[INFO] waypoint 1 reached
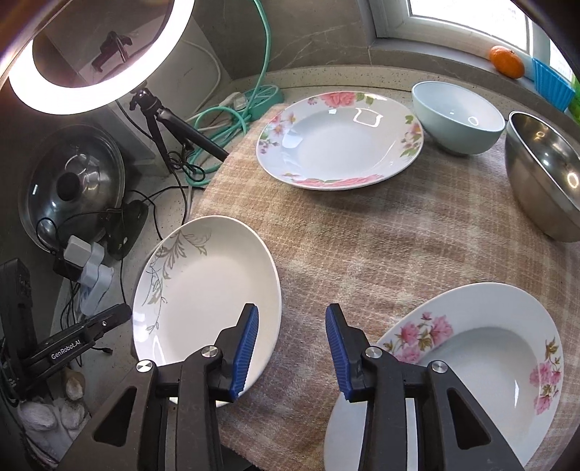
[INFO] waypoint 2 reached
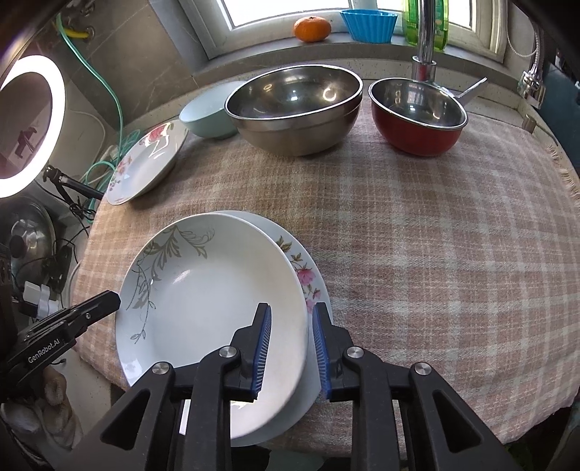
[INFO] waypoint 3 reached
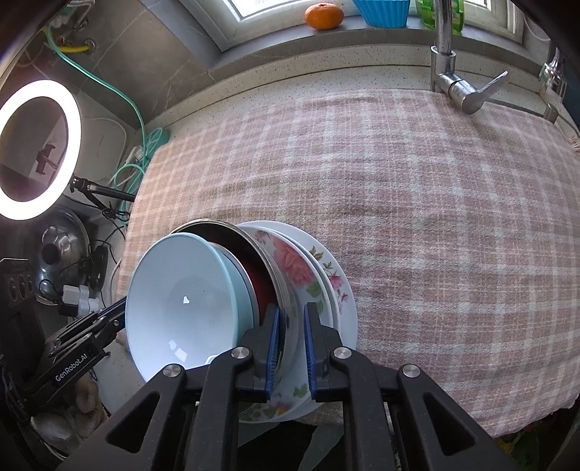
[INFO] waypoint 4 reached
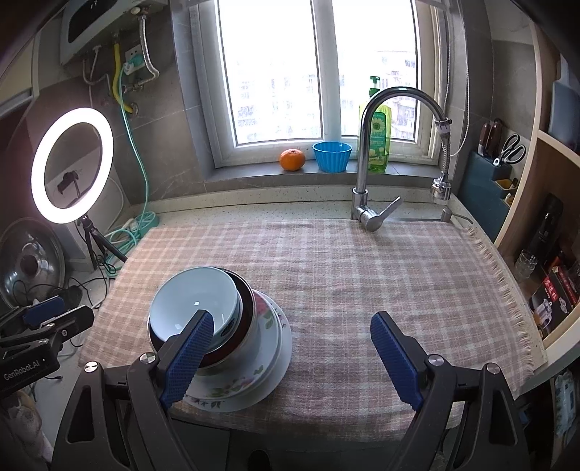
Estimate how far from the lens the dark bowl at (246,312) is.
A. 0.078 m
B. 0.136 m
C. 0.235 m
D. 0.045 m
C.
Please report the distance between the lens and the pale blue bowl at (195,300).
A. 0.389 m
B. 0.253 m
B.
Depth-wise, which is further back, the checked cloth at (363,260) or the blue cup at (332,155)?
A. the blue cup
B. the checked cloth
A.
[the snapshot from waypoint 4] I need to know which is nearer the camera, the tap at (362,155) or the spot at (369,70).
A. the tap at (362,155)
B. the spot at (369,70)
A.
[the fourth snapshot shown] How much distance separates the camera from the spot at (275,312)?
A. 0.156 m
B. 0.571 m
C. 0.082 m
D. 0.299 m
D.
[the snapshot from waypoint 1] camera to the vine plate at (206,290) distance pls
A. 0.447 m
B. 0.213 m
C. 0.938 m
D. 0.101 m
B.
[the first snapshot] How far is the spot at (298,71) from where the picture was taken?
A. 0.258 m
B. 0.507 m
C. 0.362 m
C.
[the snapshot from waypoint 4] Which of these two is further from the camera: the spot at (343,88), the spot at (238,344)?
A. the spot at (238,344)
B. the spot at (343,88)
B.
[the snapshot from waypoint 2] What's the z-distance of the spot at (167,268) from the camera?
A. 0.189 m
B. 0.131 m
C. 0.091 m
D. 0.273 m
A.
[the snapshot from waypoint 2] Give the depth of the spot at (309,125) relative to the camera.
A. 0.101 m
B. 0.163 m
B.
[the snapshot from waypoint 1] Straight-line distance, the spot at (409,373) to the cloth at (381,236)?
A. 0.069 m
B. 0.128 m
B.
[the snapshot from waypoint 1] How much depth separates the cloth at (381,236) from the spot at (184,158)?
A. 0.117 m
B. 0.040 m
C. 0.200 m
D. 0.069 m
A.
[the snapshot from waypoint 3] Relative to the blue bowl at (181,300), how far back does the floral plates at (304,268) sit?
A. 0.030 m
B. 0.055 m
A.
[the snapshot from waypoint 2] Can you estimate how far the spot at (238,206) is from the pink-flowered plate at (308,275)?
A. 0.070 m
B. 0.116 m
B.
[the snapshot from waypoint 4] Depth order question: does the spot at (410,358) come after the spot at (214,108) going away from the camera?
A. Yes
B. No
B.
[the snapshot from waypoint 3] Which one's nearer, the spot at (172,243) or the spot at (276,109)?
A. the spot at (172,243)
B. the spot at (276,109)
A.
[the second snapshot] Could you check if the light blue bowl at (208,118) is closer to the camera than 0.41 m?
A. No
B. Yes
B.
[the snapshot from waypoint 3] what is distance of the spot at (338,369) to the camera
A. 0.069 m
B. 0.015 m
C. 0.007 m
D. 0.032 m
A.
